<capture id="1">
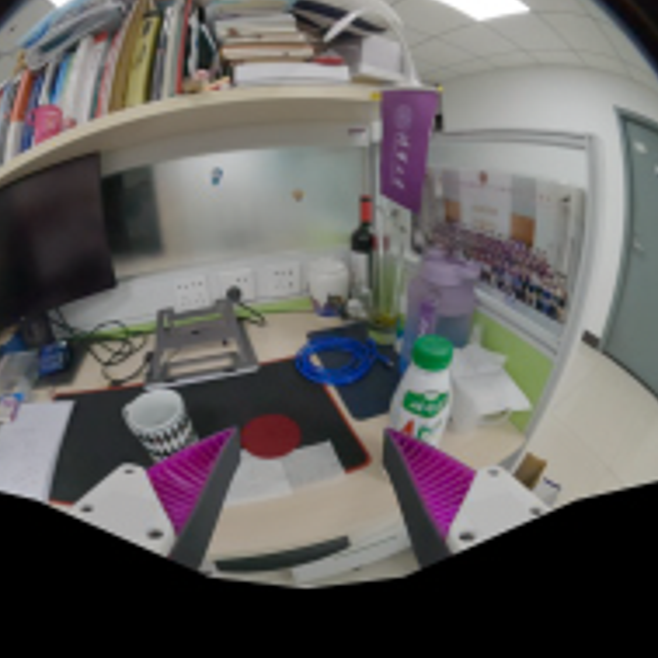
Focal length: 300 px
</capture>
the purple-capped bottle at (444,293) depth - 16.9 inches
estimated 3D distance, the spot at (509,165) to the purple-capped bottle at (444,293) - 8.6 inches
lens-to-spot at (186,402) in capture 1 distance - 19.2 inches
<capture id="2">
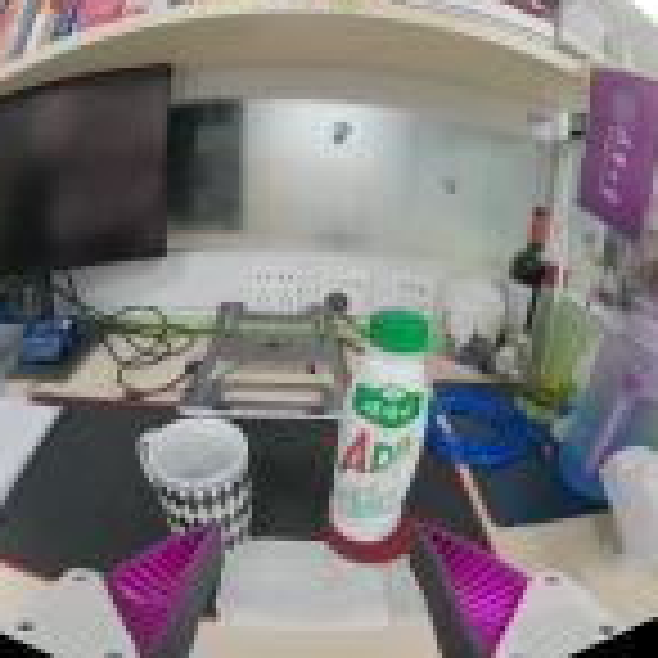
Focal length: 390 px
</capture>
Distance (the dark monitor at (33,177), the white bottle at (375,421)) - 24.7 inches
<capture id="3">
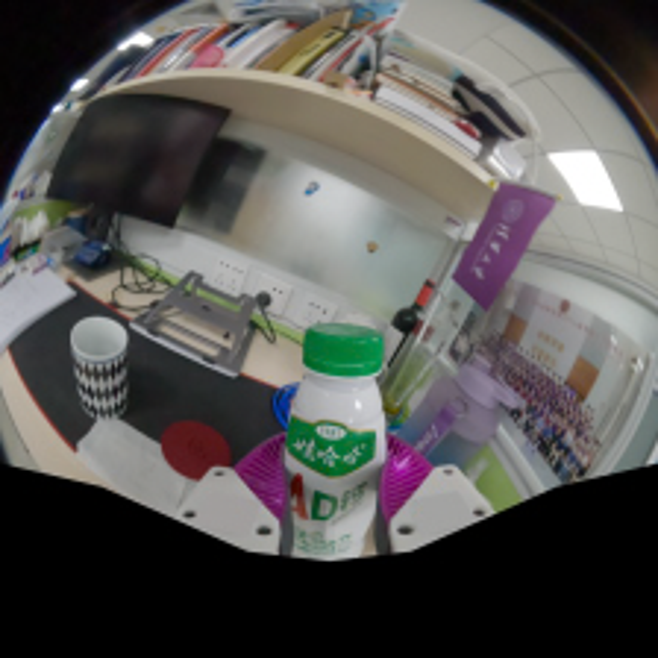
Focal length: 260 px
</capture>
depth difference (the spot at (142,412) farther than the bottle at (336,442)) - 6.0 inches
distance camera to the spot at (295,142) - 19.4 inches
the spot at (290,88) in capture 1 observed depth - 14.1 inches
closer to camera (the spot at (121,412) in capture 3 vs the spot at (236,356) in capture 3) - the spot at (121,412) in capture 3
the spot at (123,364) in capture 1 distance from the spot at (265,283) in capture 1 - 16.0 inches
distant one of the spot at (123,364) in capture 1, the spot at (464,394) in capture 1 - the spot at (123,364) in capture 1
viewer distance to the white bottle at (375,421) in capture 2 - 10.0 inches
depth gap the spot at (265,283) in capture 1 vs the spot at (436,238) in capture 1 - 8.4 inches
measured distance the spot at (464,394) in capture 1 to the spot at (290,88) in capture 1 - 20.2 inches
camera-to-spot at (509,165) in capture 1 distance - 12.4 inches
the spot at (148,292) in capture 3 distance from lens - 19.4 inches
